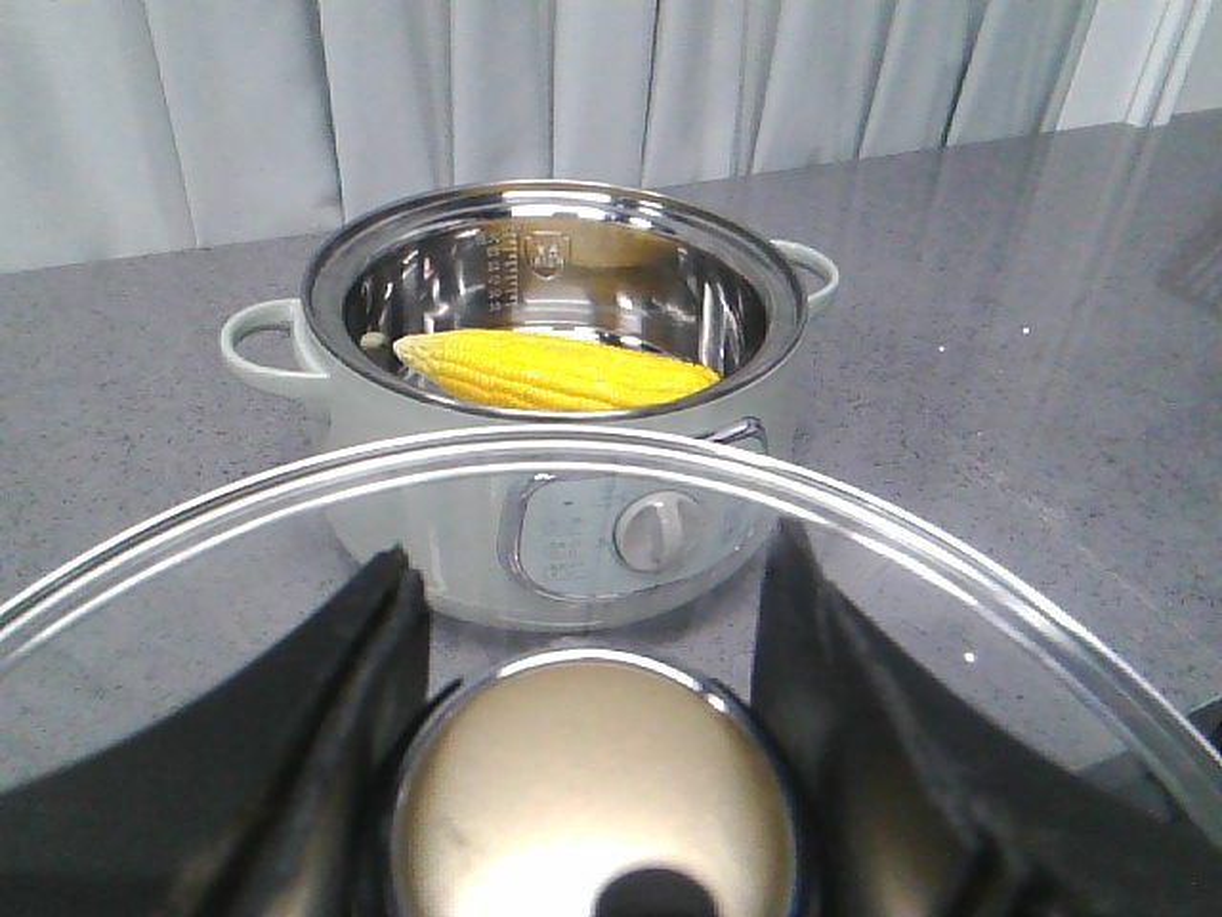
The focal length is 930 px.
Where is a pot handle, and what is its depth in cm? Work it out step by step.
Pixel: (308, 383)
Opposite edges: (238, 376), (309, 348)
Apparent size = sqrt((309 - 238)^2 + (376 - 348)^2) = 76 px
Actual size: about 3.2 cm
Distance from the camera = focal length * actual size / apparent size = 930 * 3.2 / 76 = 39.2 cm
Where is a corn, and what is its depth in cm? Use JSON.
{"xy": [499, 367], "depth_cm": 47.1}
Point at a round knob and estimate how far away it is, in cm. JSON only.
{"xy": [659, 526], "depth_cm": 38.5}
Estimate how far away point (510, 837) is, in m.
0.089
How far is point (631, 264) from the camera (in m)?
0.540
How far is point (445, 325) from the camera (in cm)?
53.0
